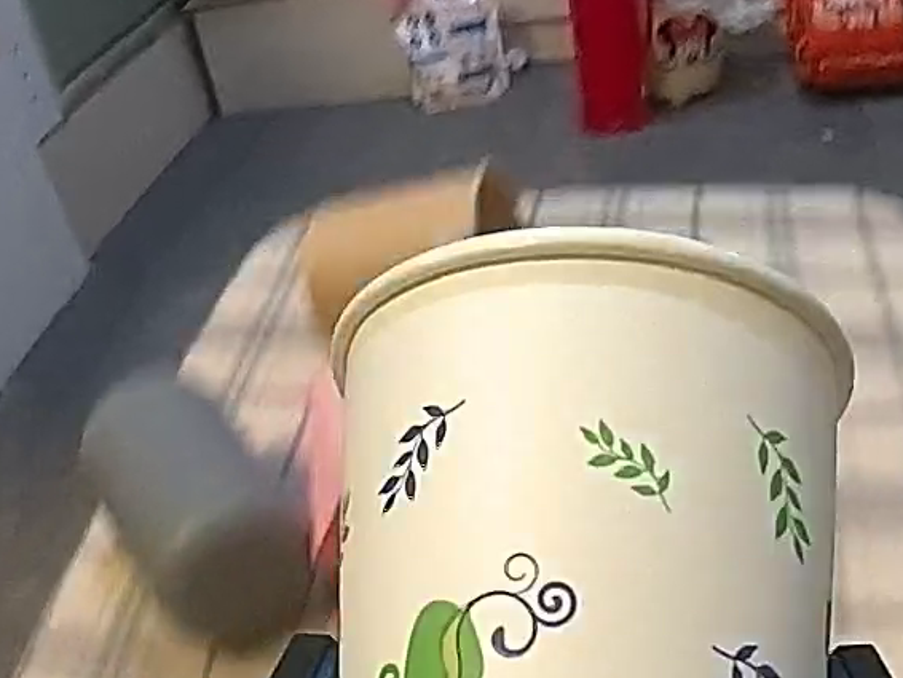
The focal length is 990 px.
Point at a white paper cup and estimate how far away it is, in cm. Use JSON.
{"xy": [589, 423], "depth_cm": 9.7}
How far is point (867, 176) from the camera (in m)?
1.549
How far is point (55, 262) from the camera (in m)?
1.501
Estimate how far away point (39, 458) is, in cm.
124.2
